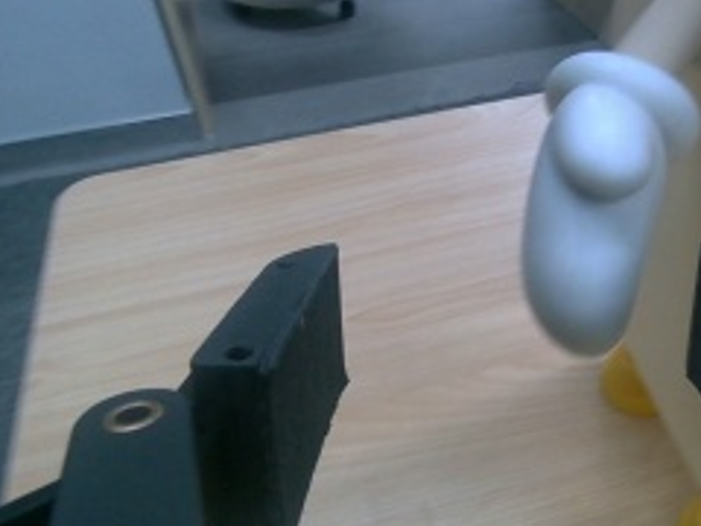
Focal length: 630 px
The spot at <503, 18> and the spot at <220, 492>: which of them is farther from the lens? spot at <503, 18>
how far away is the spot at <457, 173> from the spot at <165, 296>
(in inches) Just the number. 7.8
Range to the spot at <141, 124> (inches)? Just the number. 59.4
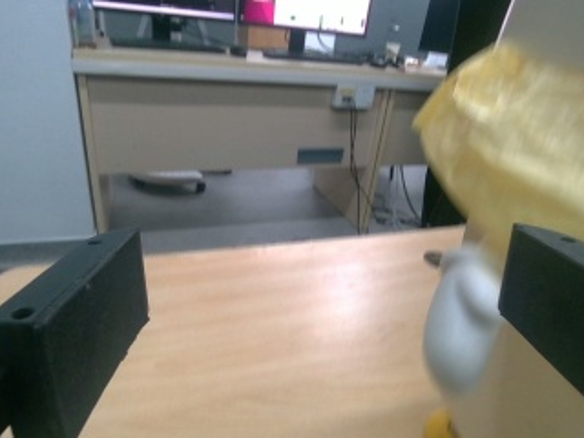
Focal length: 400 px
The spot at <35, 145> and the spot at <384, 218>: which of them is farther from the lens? spot at <384, 218>
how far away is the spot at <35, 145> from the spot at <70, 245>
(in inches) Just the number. 15.2
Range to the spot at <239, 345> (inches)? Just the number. 14.7
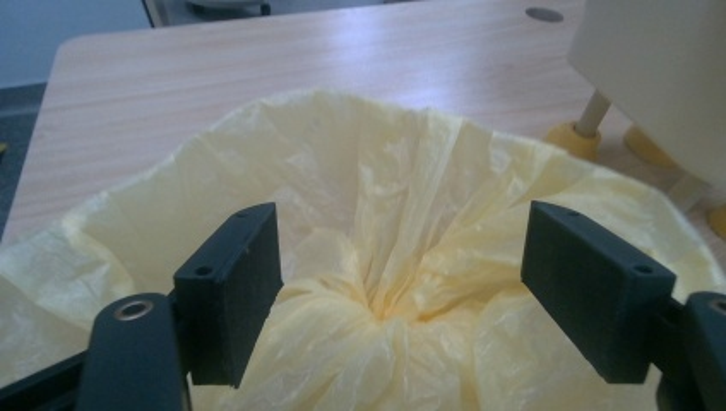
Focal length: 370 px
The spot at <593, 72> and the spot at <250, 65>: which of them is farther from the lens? spot at <250, 65>
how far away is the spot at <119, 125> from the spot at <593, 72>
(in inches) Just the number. 12.6
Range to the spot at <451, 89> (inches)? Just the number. 13.2
